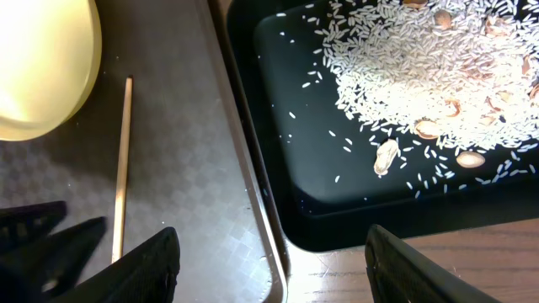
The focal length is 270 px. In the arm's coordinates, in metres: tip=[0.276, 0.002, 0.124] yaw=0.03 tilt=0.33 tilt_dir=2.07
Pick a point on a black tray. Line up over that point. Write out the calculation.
Black tray: pixel (328, 215)
Going straight down, the gripper lands at: (293, 171)
Offset right in the picture ≈ 0.030 m
Offset up in the picture ≈ -0.036 m
Picture right, in the arm's axes = (cos(yaw), sin(yaw)) = (cos(0.03), sin(0.03)) = (1.000, 0.030)
Picture up, in the arm's axes = (-sin(yaw), cos(yaw)) = (-0.030, 1.000)
Move = offset right × picture right + offset up × picture up = 0.030 × (1.000, 0.030) + (-0.036) × (-0.030, 1.000) = (0.031, -0.035) m
Target = tip + move = (0.276, 0.002) + (0.031, -0.035) = (0.307, -0.033) m
Distance to move = √(0.031² + (-0.035)²) = 0.047 m
Lined up to begin with (within 0.02 m)? 0.047 ≥ 0.02, so no
